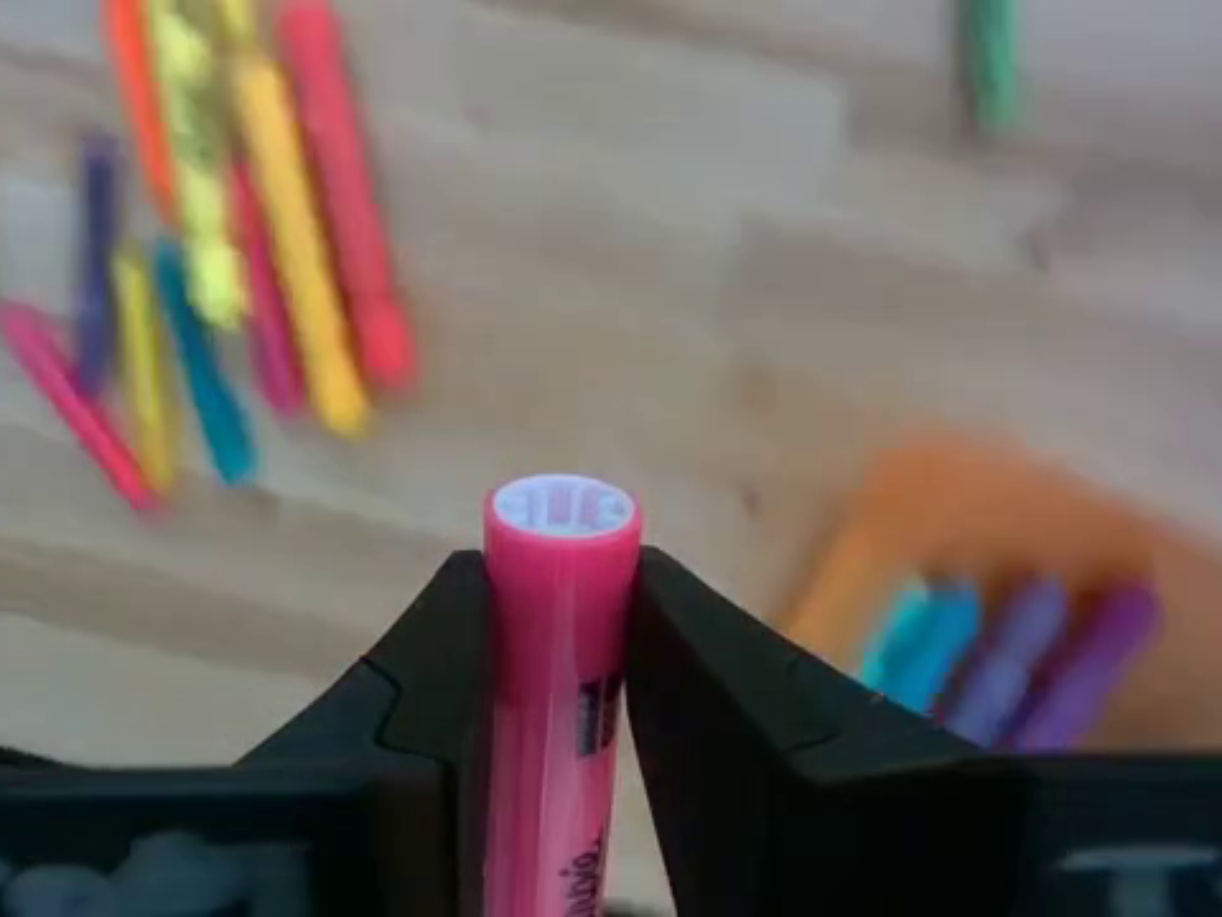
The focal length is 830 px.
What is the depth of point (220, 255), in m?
0.271
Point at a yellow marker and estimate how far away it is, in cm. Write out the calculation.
Position in the image: (148, 396)
Opposite edges: (131, 247), (159, 493)
Size in the image = √((159 - 131)² + (493 - 247)²) = 248 px
Physical size ≈ 8.7 cm
Distance = focal length · physical size / size in the image = 830 · 8.7 / 248 = 29.1 cm
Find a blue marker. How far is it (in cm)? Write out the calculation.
Position in the image: (222, 419)
Opposite edges: (157, 245), (245, 481)
Size in the image = √((245 - 157)² + (481 - 245)²) = 252 px
Physical size ≈ 8.7 cm
Distance = focal length · physical size / size in the image = 830 · 8.7 / 252 = 28.7 cm
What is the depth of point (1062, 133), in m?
0.251
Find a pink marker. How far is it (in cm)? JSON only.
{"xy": [561, 520], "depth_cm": 9.2}
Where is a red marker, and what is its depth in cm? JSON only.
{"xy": [347, 174], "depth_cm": 26.5}
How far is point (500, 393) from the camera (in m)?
0.288
